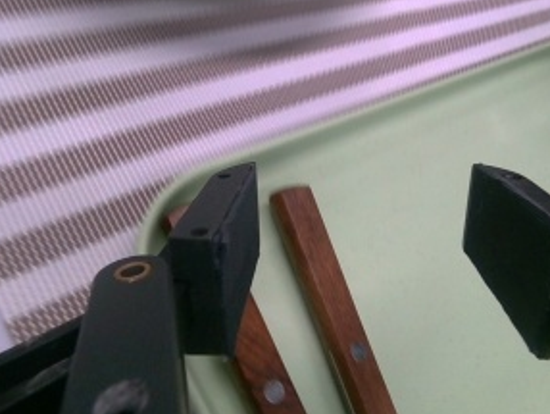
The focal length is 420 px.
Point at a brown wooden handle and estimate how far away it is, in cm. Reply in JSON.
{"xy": [304, 237], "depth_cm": 14.7}
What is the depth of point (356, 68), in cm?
21.4
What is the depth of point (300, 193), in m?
0.15
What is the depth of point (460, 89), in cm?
23.3
